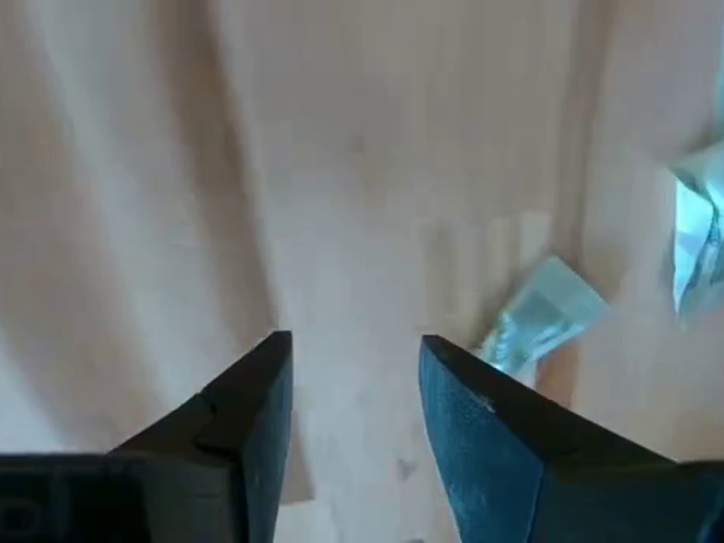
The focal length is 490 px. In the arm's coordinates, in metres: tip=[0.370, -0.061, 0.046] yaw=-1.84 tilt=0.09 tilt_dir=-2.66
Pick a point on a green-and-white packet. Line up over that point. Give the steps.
Green-and-white packet: pixel (715, 175)
Spot straight below the gripper: (343, 278)
Error right in the image ≈ 0.107 m
Error up in the image ≈ 0.030 m
Image right, in the arm's axes = (cos(yaw), sin(yaw)) = (cos(-1.84), sin(-1.84)) = (-0.266, -0.964)
Image up, in the arm's axes = (-sin(yaw), cos(yaw)) = (0.964, -0.266)
Move = error right × image right + error up × image up = 0.107 × (-0.266, -0.964) + 0.030 × (0.964, -0.266) = (0.000, -0.111) m
New position = tip + move = (0.370, -0.061) + (0.000, -0.111) = (0.370, -0.172) m
Distance to move = √(0.000² + (-0.111)²) = 0.111 m
Lined up before the move (within 0.02 m)? 0.111 ≥ 0.02, so no
